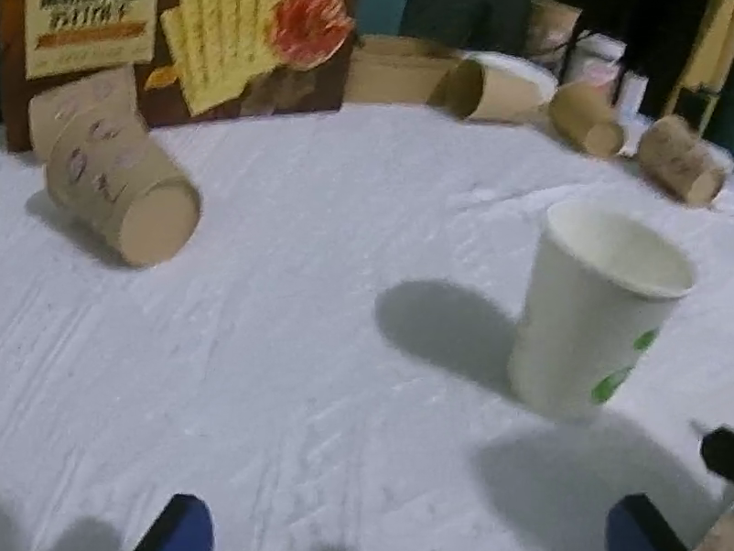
* **width (the cup at column 609, row 279):** 0.059 m
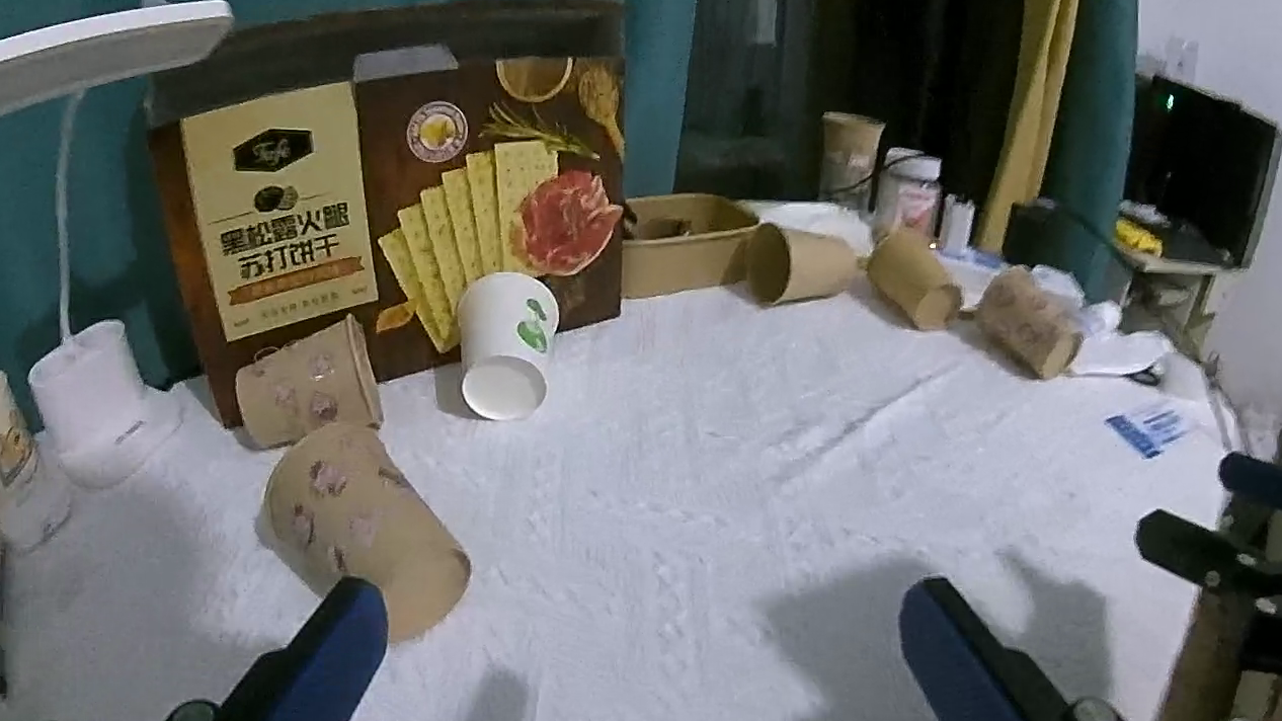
* **width (the white cup at column 504, row 314):** 0.058 m
